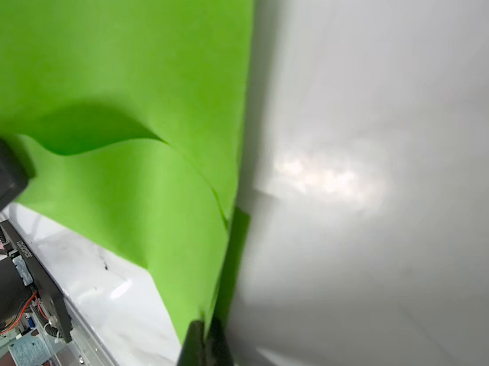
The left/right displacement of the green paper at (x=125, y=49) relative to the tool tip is 0.5 inches left.
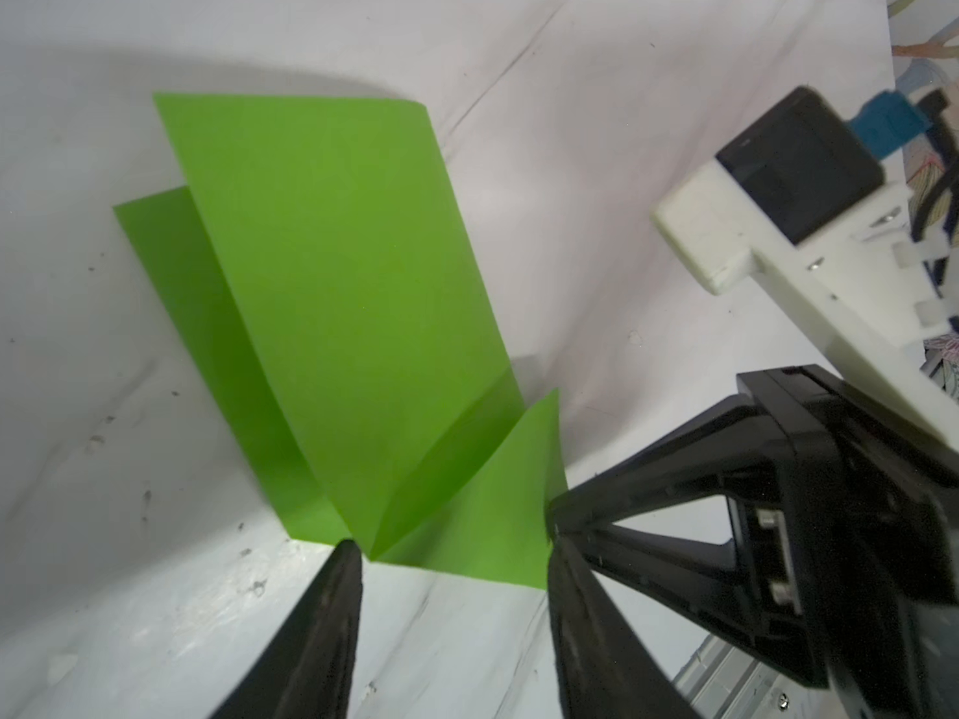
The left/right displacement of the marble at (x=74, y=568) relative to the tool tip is 3.7 inches left.
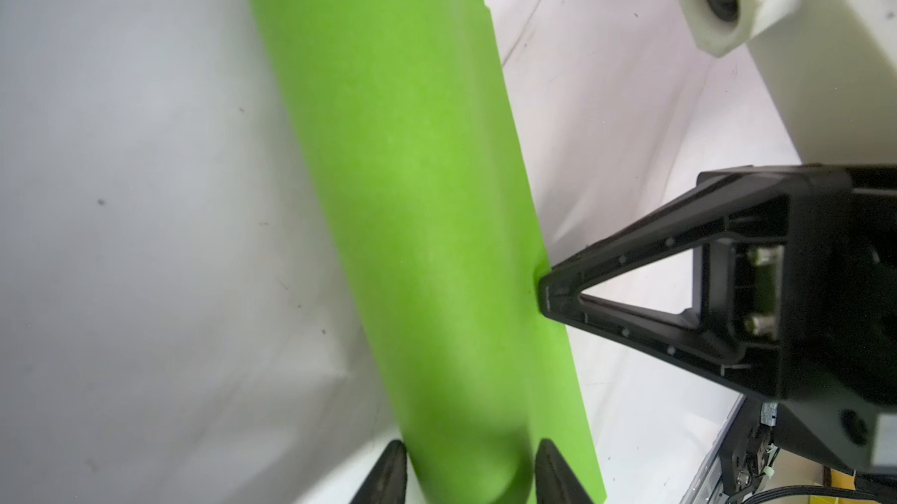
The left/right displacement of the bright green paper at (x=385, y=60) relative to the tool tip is 0.6 inches left.
